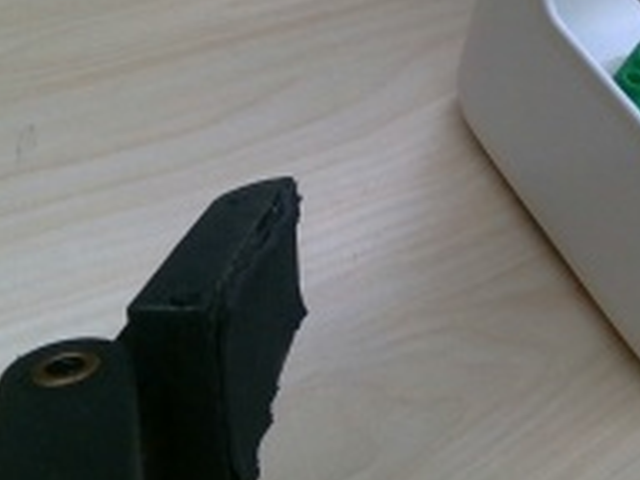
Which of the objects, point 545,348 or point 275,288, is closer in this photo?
point 275,288

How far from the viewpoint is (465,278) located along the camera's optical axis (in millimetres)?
250

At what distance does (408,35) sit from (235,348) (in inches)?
9.97

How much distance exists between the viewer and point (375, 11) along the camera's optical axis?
1.023 feet

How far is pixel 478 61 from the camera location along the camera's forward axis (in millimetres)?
244

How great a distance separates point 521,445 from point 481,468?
1.5 cm

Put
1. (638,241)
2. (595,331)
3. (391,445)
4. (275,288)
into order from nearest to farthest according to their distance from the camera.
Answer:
(275,288), (638,241), (391,445), (595,331)

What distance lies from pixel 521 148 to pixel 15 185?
0.563 feet

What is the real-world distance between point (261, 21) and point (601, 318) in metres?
0.181

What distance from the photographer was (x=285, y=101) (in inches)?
11.17

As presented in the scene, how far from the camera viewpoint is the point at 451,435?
0.223 meters

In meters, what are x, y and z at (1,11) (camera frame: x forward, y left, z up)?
(0.298, 0.122, 0.090)

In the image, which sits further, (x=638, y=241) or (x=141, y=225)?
(x=141, y=225)

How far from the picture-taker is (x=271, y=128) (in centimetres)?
27.8

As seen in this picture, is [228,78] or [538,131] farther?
[228,78]

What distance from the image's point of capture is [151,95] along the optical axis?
28.2cm

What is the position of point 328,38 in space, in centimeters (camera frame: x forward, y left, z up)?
(30.2, -0.4, 8.5)

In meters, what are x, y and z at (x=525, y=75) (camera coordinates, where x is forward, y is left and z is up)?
(0.220, -0.065, 0.052)

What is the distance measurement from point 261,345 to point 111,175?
189 millimetres

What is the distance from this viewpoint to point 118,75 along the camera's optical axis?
0.937 feet

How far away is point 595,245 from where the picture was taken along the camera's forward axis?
0.727 ft

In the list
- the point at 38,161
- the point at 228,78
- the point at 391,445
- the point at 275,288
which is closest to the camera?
the point at 275,288

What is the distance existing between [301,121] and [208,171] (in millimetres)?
41
